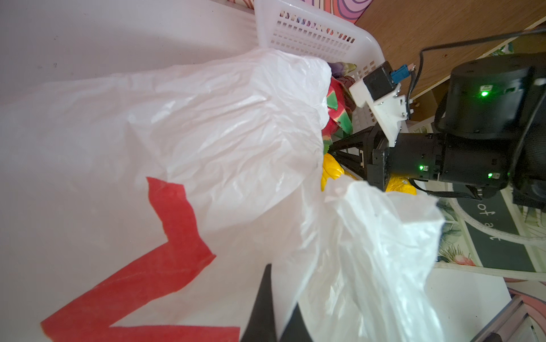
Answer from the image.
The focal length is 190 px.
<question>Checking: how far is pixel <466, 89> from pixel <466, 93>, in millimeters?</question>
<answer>About 3 millimeters.</answer>
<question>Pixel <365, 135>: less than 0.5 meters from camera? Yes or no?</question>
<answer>Yes.</answer>
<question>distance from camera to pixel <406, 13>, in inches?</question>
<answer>About 15.9 inches.</answer>
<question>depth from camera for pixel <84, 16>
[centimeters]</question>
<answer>About 27.2 centimeters.</answer>
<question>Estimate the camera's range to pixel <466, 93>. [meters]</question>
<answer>About 0.177 meters.</answer>
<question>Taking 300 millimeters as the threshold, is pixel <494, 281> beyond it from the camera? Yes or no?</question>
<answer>Yes.</answer>
